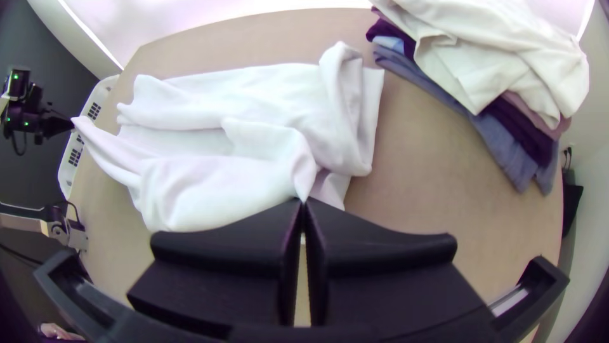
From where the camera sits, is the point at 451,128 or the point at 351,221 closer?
the point at 351,221

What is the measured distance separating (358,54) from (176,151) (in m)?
0.292

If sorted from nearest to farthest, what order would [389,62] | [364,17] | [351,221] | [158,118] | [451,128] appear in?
[351,221], [451,128], [389,62], [158,118], [364,17]

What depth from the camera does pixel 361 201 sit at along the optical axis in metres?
0.221

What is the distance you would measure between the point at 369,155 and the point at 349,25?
0.257 metres

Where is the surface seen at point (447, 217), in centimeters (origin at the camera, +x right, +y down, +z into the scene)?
(15.2, 7.7, 18.8)

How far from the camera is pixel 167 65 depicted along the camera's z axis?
17.79 inches

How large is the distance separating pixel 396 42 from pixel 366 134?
0.508 feet

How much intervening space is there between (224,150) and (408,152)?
0.738 ft

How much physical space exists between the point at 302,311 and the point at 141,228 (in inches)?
11.57

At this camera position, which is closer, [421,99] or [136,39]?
[421,99]

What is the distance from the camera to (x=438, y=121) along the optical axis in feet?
0.768

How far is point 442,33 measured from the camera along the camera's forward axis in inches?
6.90

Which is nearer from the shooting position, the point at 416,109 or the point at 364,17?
the point at 416,109

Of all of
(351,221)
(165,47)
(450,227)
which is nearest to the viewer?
(351,221)

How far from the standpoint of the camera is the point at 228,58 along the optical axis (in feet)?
1.256

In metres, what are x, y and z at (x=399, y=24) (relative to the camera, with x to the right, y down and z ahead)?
(0.122, -0.157, 0.231)

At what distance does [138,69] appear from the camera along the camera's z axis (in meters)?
0.521

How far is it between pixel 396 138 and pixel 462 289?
0.746 ft

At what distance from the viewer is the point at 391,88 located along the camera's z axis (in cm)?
26.8

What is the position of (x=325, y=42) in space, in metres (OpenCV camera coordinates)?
(0.034, -0.171, 0.334)

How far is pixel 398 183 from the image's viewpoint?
219 millimetres

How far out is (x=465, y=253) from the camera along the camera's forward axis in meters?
0.164
